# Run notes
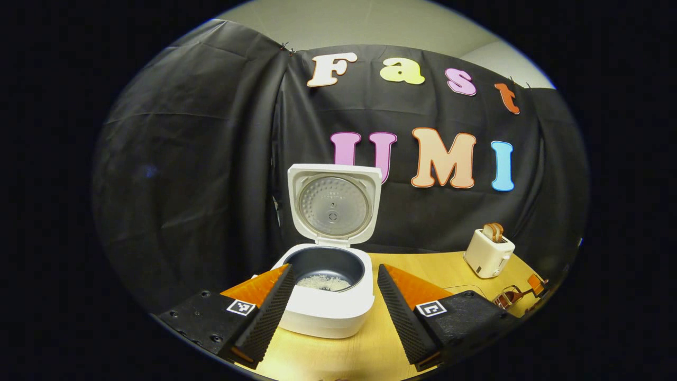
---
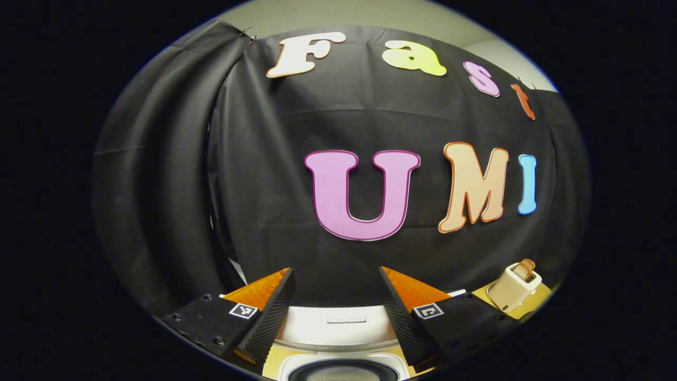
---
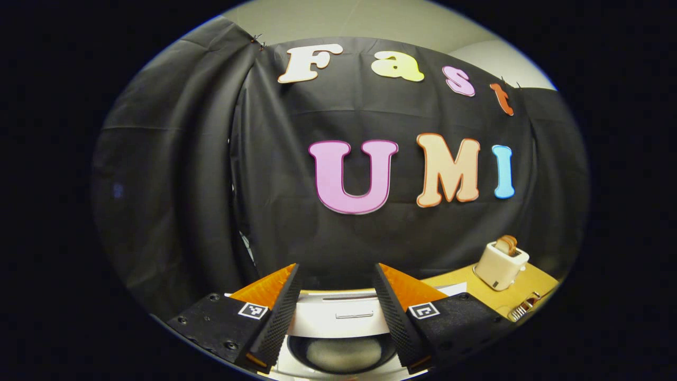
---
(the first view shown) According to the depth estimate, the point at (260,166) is 27.7 in from the camera.
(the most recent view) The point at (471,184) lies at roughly 23.0 in from the camera.
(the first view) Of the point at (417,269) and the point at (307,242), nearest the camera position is the point at (417,269).
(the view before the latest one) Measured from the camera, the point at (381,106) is 16.6 in away.
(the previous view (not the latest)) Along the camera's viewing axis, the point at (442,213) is 18.4 in out.
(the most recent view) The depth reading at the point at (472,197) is 23.4 in.
